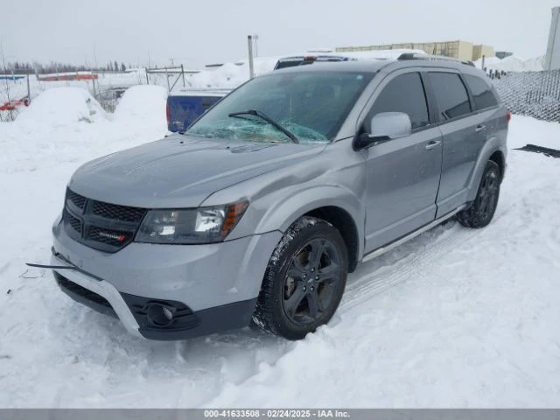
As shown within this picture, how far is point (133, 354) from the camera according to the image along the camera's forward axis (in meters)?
2.94

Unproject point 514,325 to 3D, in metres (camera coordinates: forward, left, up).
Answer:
(3.09, -1.59, -0.79)

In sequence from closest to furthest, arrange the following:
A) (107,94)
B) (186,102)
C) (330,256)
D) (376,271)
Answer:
(330,256) < (376,271) < (186,102) < (107,94)

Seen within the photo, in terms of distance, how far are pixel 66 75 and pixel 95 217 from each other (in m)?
42.8

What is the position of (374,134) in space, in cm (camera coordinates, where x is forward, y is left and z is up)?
(318, -66, 53)

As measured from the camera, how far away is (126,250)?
250cm

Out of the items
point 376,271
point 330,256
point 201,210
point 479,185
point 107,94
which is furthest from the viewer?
point 107,94

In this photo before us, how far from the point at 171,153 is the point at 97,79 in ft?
116

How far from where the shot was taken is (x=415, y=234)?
13.0 feet

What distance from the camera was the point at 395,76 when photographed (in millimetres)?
3670

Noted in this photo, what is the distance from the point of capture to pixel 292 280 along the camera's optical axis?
291cm

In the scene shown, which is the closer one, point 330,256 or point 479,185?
point 330,256

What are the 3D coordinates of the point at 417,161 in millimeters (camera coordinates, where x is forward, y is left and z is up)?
(3721, -1126, 397)

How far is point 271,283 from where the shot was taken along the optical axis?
2.67 m

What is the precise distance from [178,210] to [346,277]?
4.41ft

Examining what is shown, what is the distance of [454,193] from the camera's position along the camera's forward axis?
4.40m

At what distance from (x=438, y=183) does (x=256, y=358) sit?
90.0 inches

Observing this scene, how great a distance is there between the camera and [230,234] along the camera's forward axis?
2480 millimetres

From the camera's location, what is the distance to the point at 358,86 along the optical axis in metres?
3.47

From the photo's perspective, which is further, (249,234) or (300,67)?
(300,67)

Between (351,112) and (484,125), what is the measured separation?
7.15ft

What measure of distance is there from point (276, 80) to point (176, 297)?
227cm

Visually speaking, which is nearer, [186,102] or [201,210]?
[201,210]
